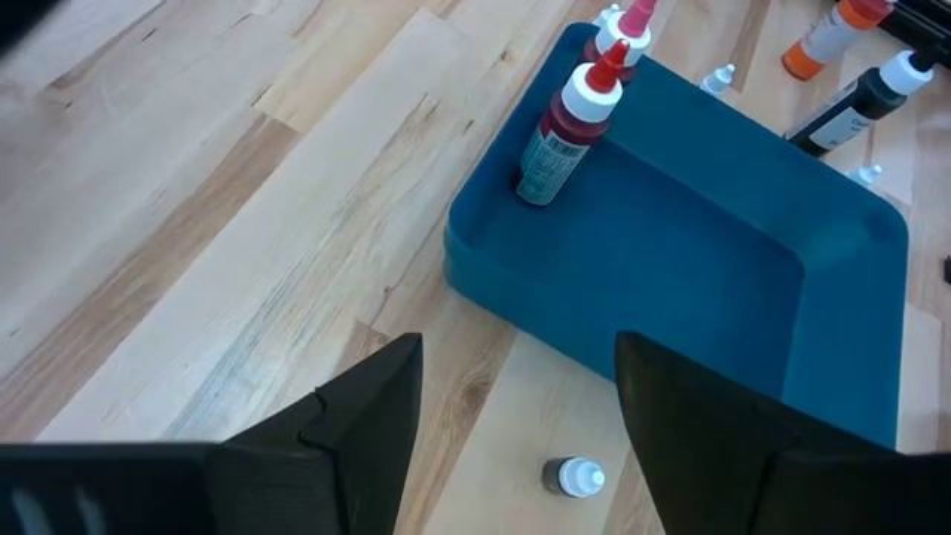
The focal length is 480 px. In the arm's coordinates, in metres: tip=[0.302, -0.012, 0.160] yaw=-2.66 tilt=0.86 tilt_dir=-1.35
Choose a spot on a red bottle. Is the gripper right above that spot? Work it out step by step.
Red bottle: at (565, 127)
Spot straight below the gripper: (411, 446)
Error right in the picture ~ 0.059 m
Error up in the picture ~ 0.151 m
Picture right, in the arm's axes = (cos(yaw), sin(yaw)) = (cos(-2.66), sin(-2.66)) = (-0.886, -0.463)
Picture up, in the arm's axes = (-sin(yaw), cos(yaw)) = (0.463, -0.886)
Move = error right * picture right + error up * picture up = 0.059 * (-0.886, -0.463) + 0.151 * (0.463, -0.886) = (0.018, -0.161) m
Goal = tip + move = (0.302, -0.012) + (0.018, -0.161) = (0.320, -0.173) m
Length of the move = sqrt(0.018**2 + (-0.161)**2) = 0.162 m
Lined up (within 0.02 m)? 0.162 >= 0.02, so no
